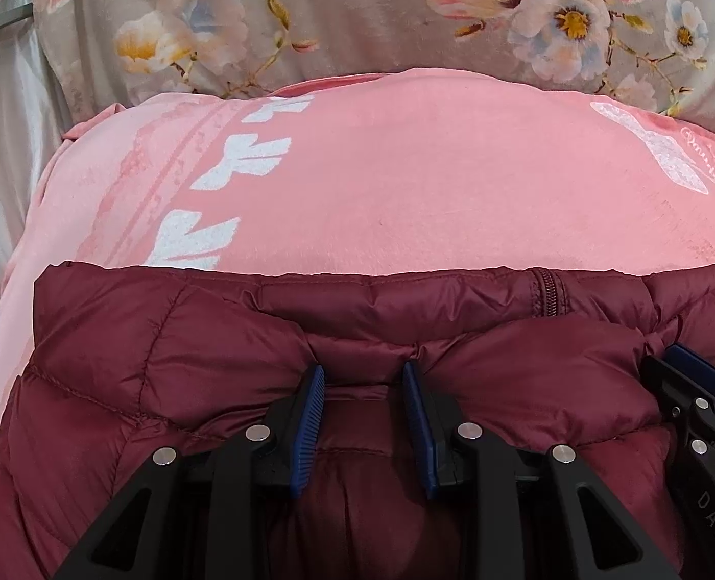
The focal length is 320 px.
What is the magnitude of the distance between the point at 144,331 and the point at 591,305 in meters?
0.19

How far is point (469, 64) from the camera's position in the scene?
398mm

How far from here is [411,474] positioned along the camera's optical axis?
3.45 inches

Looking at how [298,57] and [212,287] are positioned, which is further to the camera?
[298,57]

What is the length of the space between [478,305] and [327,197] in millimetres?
159

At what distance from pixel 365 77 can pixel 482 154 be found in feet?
0.96

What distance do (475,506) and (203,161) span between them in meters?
0.38

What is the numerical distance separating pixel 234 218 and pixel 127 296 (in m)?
0.14

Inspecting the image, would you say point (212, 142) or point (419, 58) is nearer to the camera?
point (212, 142)

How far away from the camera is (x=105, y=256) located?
0.750ft

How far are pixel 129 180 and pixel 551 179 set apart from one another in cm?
44.0

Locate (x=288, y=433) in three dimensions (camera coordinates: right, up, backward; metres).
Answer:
(-0.019, -0.039, -0.078)

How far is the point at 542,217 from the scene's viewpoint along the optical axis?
0.658ft

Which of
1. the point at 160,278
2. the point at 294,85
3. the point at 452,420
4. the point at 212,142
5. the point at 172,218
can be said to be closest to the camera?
the point at 452,420

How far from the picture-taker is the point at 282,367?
0.12 metres

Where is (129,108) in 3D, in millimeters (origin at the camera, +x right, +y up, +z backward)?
(-388, 308, -363)

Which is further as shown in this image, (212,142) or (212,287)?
(212,142)

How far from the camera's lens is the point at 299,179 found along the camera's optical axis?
0.27m

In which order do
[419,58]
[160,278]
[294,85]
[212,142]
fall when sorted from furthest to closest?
[294,85]
[419,58]
[212,142]
[160,278]

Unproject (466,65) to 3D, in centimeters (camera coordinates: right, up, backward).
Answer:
(17.6, 37.3, -40.2)

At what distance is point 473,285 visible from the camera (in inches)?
4.93

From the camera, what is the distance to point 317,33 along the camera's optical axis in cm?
36.2

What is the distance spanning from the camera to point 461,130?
29.1cm
